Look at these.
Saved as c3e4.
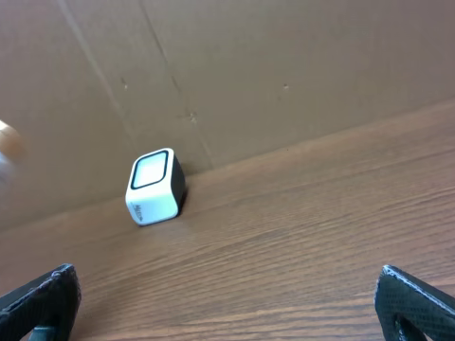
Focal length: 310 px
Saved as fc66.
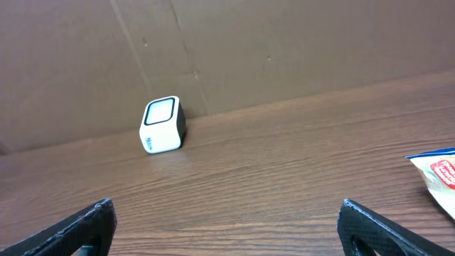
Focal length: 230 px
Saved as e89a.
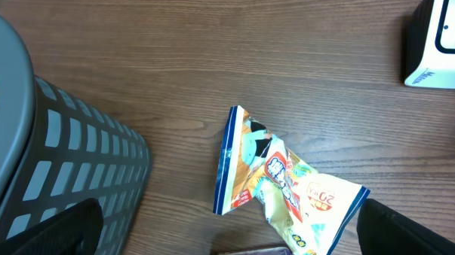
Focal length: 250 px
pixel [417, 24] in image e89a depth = 0.34 m
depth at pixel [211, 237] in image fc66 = 0.30 m
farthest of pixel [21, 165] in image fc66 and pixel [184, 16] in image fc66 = pixel [21, 165] in image fc66
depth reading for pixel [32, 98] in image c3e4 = 0.65 m
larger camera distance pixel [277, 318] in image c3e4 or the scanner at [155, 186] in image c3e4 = the scanner at [155, 186] in image c3e4
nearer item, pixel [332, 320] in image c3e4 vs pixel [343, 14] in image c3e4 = pixel [332, 320] in image c3e4
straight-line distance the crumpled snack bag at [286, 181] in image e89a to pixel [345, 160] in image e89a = 0.12 m
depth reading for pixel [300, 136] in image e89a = 0.37 m
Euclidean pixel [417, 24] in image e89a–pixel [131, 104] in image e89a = 0.45 m
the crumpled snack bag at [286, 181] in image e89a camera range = 0.29 m
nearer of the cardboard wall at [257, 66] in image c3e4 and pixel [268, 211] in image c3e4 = pixel [268, 211] in image c3e4
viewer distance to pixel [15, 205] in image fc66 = 0.51 m
